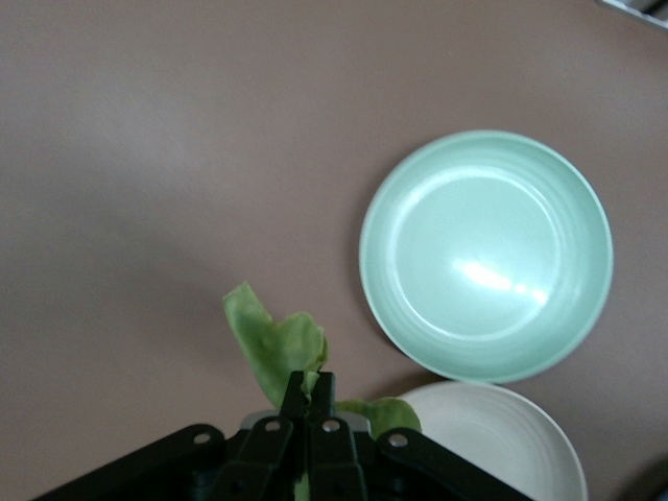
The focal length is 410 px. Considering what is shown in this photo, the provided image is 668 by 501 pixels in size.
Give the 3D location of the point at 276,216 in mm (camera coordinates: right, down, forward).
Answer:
(-52, -33, 345)

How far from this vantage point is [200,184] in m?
0.346

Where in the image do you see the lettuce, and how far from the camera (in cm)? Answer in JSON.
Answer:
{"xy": [273, 346], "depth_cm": 17.0}

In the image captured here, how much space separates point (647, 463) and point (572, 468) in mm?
76

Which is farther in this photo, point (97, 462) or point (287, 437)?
point (97, 462)

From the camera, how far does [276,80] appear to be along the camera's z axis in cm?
34.3

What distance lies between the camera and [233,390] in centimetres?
34.8

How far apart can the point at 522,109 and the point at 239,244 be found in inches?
10.48

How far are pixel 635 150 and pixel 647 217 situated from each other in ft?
0.189

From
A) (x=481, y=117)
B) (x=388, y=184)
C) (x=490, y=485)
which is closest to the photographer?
(x=490, y=485)

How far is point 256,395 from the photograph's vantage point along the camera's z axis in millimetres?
348

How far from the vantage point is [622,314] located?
1.118 feet

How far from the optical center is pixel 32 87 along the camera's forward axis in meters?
0.345

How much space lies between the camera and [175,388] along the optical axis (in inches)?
13.74

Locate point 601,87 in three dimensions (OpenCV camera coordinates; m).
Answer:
(0.223, -0.142, 0.338)

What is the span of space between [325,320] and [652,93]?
336mm

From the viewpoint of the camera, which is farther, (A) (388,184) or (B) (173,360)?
(B) (173,360)

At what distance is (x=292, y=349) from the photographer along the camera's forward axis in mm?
169
